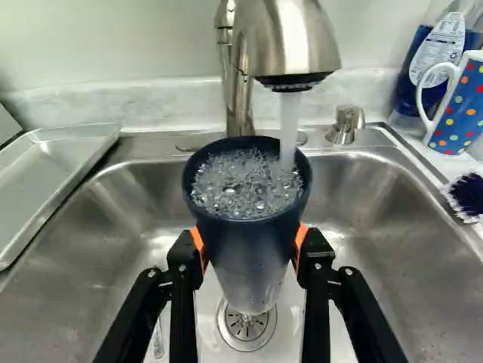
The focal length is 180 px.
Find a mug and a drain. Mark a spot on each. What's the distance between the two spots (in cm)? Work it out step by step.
Mug: at (455, 126), depth ≈ 27.9 cm
Drain: at (245, 333), depth ≈ 32.9 cm
Difference across the image ≈ 49.5 cm
Depth difference = 32.9 - 27.9 = 5.0 cm
Straight-line distance = √(difference across the image² + depth difference²) = √(49.5² + 5.0²) = 49.8 cm
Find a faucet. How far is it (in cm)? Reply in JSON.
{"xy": [277, 43], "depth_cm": 9.0}
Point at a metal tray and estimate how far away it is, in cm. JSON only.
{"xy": [44, 164], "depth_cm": 34.5}
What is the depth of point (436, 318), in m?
0.229
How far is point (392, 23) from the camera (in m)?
0.315
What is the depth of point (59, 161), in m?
0.347
